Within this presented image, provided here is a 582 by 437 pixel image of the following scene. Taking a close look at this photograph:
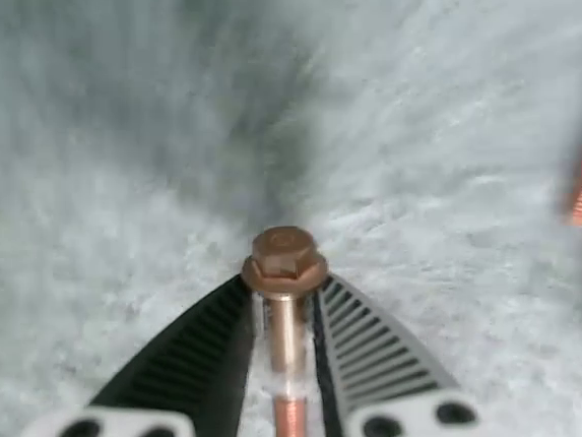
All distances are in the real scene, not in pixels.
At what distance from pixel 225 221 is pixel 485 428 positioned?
0.089 metres

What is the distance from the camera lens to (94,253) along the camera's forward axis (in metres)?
0.140

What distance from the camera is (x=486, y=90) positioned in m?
0.129

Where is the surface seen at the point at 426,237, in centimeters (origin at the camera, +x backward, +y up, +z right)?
(-14.4, -0.6, 4.3)

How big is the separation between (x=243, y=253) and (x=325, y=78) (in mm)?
58

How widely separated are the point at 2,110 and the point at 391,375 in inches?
4.72

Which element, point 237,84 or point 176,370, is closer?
point 176,370

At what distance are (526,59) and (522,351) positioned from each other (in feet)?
0.321

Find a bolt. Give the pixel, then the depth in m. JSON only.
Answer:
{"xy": [283, 269], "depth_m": 0.113}

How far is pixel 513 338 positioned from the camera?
158mm

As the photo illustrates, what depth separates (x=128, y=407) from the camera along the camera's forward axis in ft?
0.265

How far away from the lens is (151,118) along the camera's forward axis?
0.127m

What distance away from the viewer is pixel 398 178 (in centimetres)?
13.7

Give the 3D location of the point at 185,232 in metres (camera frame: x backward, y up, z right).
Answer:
(-0.139, -0.004, -0.032)

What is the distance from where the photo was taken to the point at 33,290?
14.3 centimetres

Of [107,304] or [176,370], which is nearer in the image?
[176,370]

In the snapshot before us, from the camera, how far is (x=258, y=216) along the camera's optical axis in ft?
0.455
